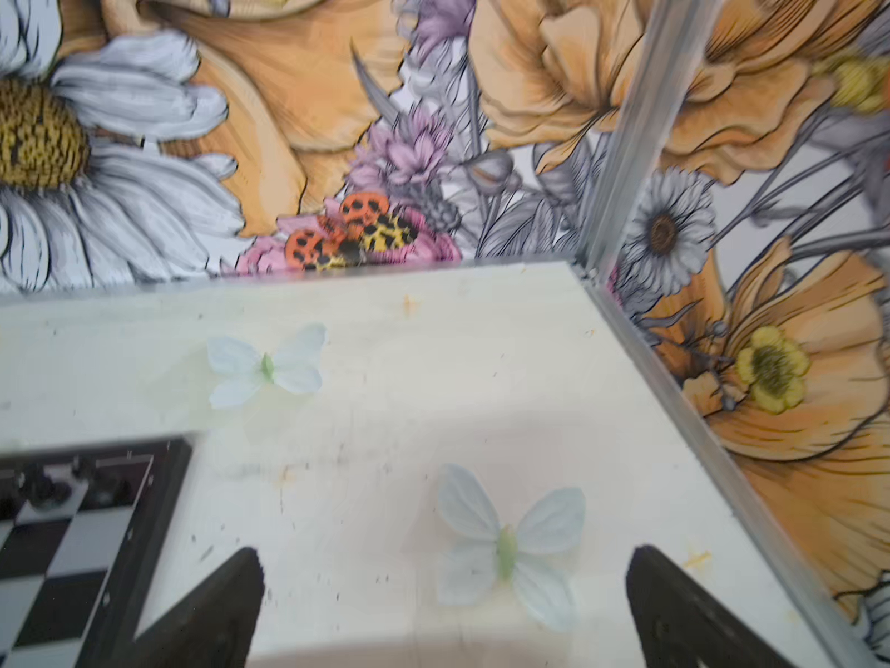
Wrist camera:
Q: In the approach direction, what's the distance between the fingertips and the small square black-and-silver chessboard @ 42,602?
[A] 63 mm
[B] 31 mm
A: A
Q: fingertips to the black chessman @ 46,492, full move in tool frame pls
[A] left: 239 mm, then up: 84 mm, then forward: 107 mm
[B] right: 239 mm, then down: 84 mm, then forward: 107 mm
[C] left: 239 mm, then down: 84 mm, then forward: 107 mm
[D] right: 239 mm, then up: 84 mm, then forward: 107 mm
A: C
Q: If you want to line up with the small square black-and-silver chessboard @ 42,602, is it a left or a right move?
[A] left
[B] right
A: A
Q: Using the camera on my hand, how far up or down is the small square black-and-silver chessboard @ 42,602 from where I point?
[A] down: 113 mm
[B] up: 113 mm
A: A
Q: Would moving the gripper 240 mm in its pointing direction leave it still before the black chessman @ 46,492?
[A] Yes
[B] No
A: B
